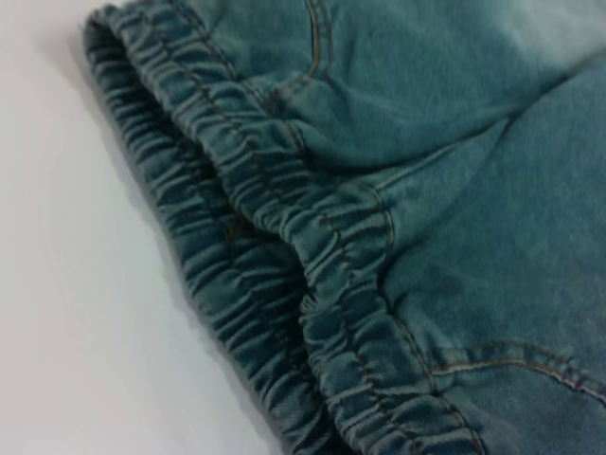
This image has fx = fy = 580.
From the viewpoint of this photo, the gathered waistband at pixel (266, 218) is 20.7 cm away.
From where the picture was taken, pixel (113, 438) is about 17.0 cm away.
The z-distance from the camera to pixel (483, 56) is 30.9 cm.
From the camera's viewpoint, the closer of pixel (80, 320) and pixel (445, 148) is pixel (80, 320).
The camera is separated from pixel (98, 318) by 18.4 cm.
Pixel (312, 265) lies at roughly 20.4 cm from the camera.
